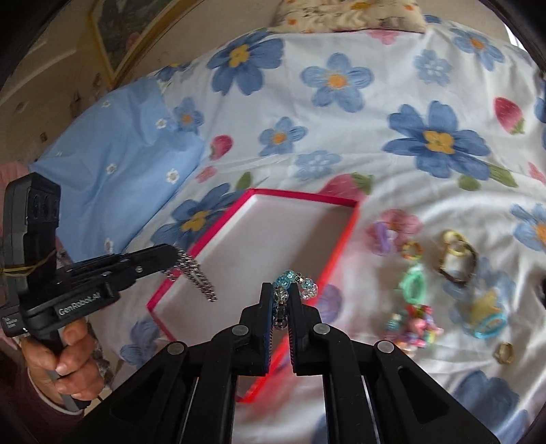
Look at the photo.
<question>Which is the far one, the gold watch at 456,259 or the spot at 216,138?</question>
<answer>the spot at 216,138</answer>
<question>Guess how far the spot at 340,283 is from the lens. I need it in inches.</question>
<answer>approximately 8.9 inches</answer>
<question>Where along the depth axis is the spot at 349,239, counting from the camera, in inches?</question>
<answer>approximately 10.8 inches</answer>
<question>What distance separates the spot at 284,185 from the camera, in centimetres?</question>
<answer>approximately 44.8 centimetres</answer>
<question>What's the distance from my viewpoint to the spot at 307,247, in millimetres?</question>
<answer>approximately 275 millimetres</answer>
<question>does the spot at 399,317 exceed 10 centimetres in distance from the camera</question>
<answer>yes</answer>
